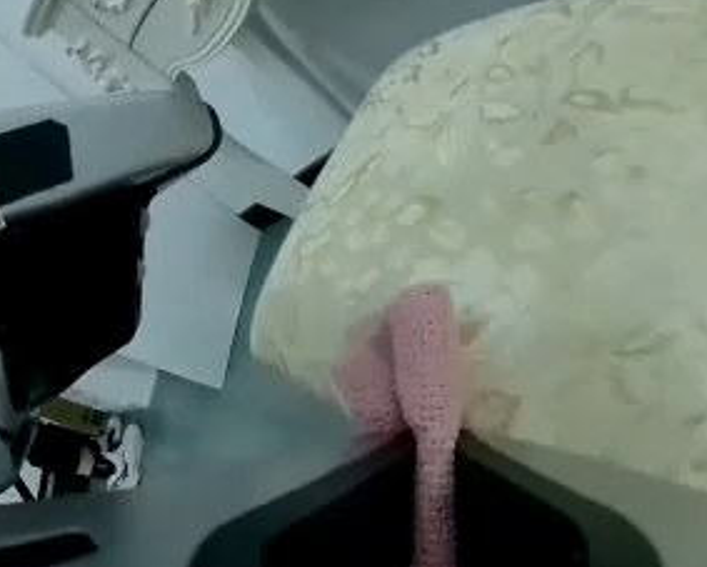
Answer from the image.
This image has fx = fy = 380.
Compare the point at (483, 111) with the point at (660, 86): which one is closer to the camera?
The point at (660, 86).
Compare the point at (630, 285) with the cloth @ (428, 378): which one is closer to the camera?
The point at (630, 285).
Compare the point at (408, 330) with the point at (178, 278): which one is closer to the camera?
The point at (408, 330).
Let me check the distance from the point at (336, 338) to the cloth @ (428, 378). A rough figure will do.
5 cm.
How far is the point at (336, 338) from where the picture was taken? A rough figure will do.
15 cm.
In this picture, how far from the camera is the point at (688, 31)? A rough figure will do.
9 cm.
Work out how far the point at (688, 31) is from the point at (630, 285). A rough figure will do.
11 cm.
